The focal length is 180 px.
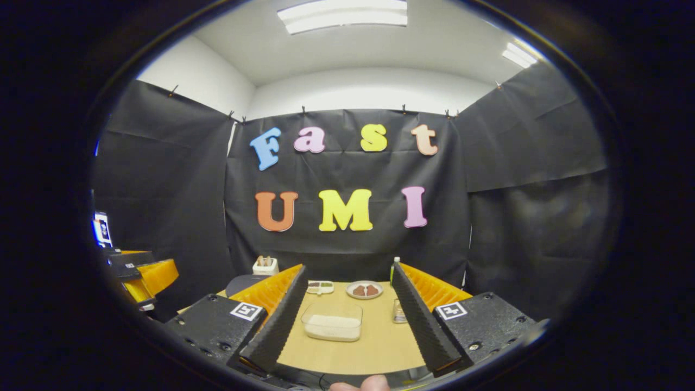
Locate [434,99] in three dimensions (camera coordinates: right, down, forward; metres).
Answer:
(1.026, -1.330, 1.514)

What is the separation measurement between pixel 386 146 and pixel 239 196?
3.848ft

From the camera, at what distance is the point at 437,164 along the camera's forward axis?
45.61 inches

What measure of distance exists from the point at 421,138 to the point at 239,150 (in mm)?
1450

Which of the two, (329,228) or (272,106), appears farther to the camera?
(272,106)

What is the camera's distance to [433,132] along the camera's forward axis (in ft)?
4.00

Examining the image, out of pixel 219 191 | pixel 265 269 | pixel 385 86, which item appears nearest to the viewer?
pixel 265 269

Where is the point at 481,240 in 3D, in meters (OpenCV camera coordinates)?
(0.932, 0.320, 0.897)

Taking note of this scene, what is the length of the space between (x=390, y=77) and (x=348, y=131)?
1.35 meters

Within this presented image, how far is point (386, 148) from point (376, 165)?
18.1 cm

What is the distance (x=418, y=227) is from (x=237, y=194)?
1331 mm

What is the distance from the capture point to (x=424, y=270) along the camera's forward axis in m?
1.06

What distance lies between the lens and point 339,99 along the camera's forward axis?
159.5 centimetres

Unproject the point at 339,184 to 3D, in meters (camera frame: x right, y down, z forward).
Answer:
(-0.056, -0.113, 1.176)

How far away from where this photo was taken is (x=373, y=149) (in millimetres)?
1209

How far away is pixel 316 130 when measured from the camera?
1.22m

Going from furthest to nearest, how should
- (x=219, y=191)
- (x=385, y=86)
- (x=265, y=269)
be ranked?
(x=385, y=86) → (x=219, y=191) → (x=265, y=269)

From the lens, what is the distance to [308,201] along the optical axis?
1.15 meters

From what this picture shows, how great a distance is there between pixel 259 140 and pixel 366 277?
1392 mm

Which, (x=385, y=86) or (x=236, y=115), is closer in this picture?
(x=236, y=115)

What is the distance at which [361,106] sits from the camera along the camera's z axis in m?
1.35

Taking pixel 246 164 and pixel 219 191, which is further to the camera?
pixel 246 164

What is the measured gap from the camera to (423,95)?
1.53 m
